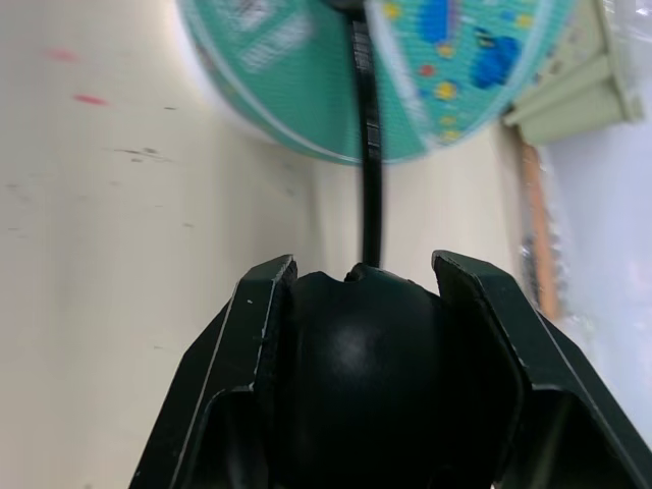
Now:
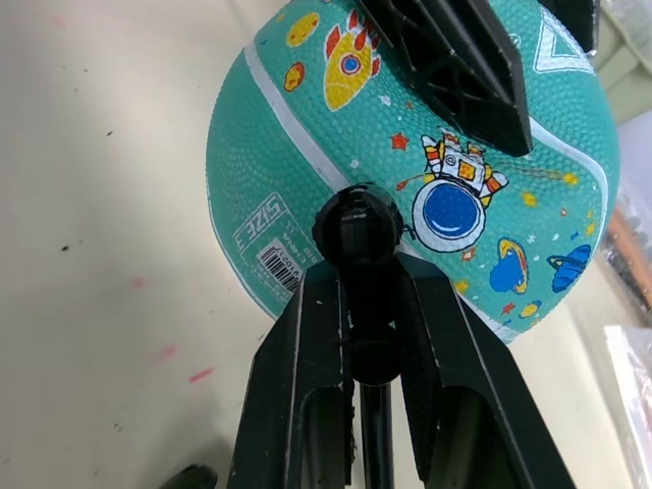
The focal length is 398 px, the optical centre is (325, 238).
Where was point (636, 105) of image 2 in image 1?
[594, 119]
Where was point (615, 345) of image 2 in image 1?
hidden
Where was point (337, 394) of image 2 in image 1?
on the gripper
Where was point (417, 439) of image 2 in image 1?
on the gripper
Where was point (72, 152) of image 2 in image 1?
out of view
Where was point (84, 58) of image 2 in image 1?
out of view
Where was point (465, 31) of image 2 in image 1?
out of view
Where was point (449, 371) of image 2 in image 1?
on the gripper
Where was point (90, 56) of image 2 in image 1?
out of view
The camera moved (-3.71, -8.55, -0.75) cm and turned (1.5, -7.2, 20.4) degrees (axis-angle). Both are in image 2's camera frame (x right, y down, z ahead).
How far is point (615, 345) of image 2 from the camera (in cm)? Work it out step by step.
In image 1: hidden, so can't triangulate
Depth by eye ≈ 38.9 cm
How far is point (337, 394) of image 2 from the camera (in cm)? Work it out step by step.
In image 1: it moves with the camera, so can't triangulate
Depth by eye ≈ 6.0 cm
